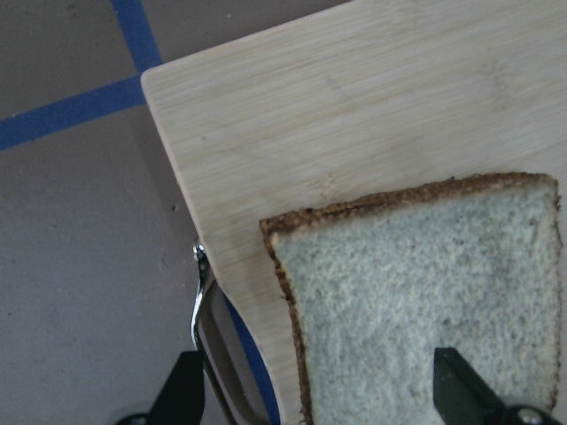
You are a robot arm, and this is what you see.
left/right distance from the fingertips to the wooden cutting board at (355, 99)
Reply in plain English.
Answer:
Lining my fingers up with the wooden cutting board at (355, 99) takes a sideways move of 0.014 m to the right.
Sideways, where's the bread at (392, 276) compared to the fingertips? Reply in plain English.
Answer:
To be in line with the bread at (392, 276), the fingertips should slide 0.027 m to the right.
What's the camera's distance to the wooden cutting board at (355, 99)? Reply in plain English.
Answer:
Relative to the camera, the wooden cutting board at (355, 99) sits at a depth of 0.150 m.
